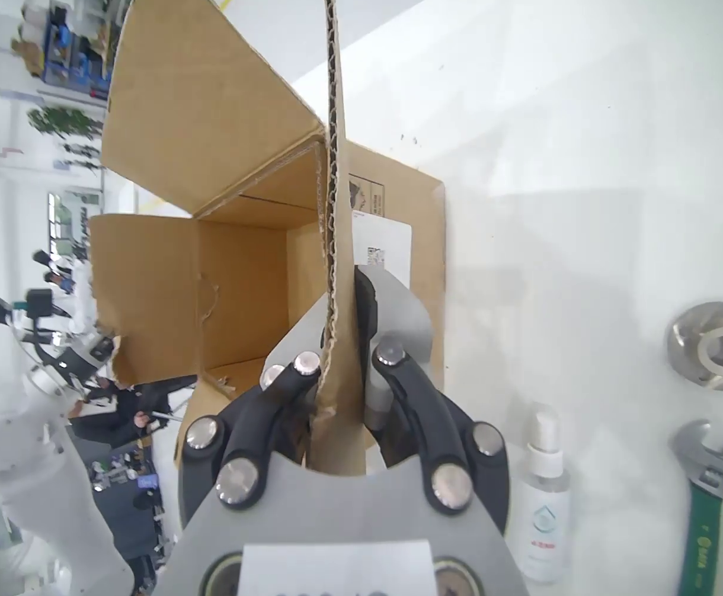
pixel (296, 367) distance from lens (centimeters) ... 9
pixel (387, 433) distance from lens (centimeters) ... 9
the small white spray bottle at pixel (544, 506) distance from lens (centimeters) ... 22
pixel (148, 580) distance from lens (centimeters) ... 375
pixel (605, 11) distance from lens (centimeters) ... 18
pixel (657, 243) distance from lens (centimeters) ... 18
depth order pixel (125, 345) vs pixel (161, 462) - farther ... pixel (161, 462)
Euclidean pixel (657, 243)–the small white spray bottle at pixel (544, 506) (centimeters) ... 21
